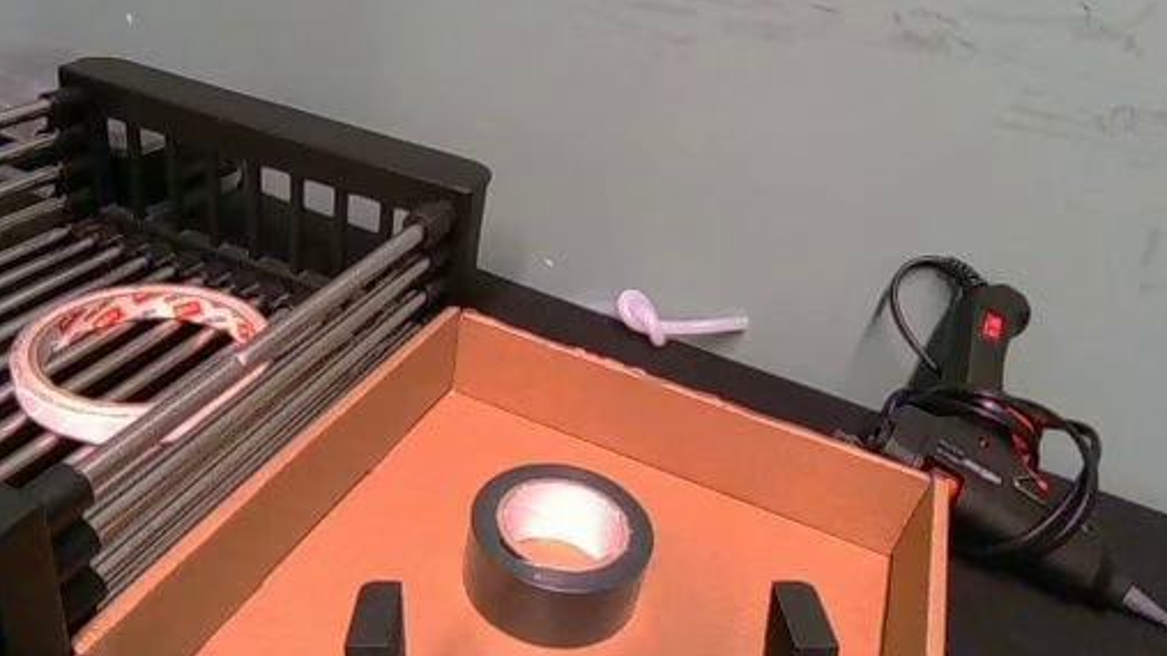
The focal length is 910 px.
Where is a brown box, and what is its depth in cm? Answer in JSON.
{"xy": [751, 498], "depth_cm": 35.6}
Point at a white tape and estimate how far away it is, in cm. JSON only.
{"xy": [81, 417], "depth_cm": 30.6}
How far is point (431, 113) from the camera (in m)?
0.476
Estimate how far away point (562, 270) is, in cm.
48.3
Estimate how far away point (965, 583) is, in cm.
33.4
